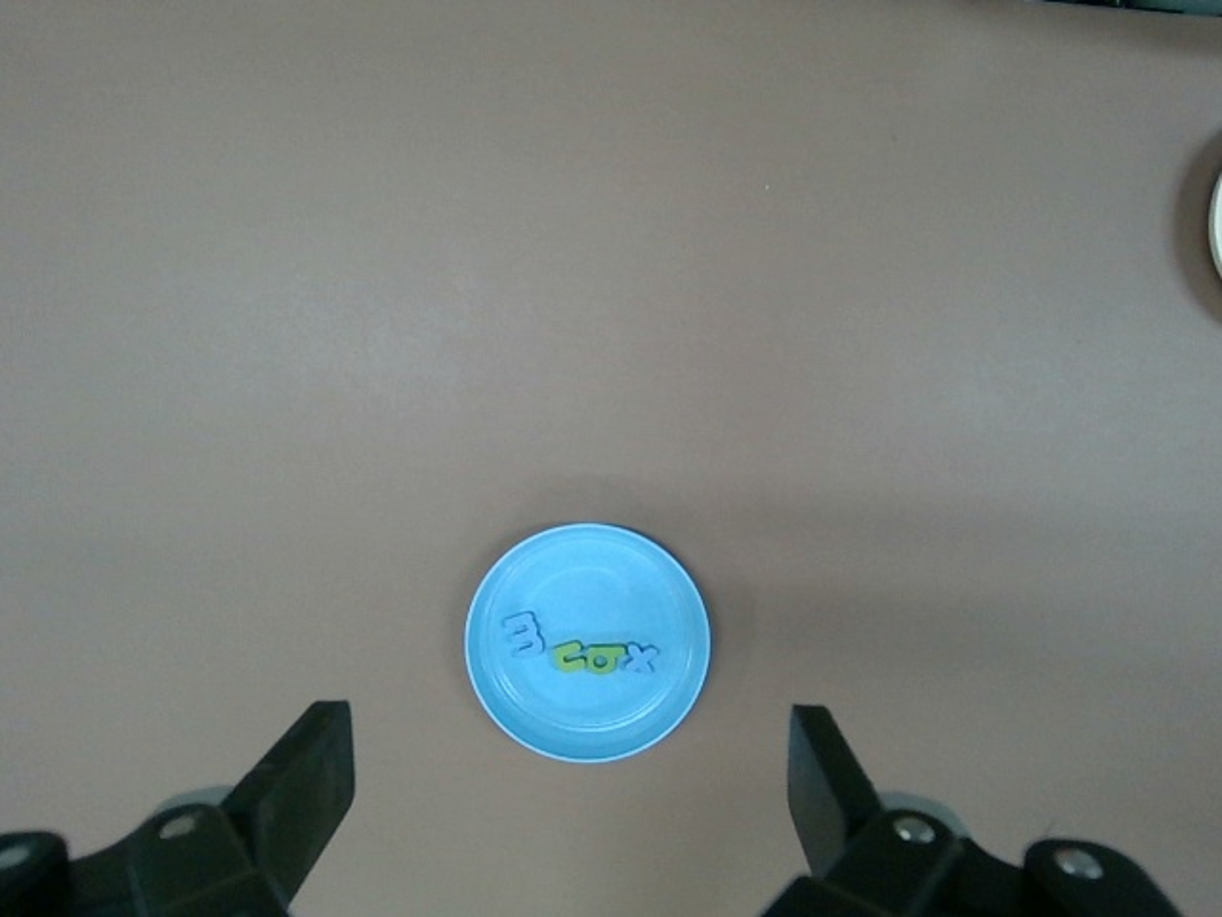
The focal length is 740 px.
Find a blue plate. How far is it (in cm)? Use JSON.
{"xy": [573, 726], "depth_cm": 62.4}
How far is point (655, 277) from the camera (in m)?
0.604
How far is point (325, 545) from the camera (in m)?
0.620
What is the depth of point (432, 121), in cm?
59.4
